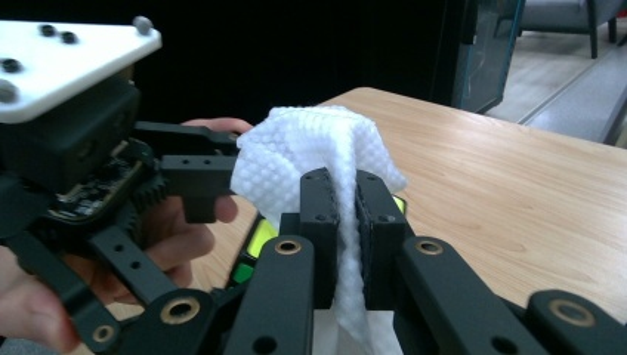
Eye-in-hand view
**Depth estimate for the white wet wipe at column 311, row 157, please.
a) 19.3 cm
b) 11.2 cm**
b

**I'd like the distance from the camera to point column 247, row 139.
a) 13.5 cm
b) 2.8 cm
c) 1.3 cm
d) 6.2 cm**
a

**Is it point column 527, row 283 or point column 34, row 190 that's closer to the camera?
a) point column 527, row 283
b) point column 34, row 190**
b

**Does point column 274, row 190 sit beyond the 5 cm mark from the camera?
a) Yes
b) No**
a

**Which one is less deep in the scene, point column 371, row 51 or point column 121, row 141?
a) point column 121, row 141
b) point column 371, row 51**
a

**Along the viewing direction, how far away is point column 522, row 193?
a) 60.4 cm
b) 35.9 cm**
b

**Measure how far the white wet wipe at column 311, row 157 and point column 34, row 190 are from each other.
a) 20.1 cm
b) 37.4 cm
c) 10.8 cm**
c

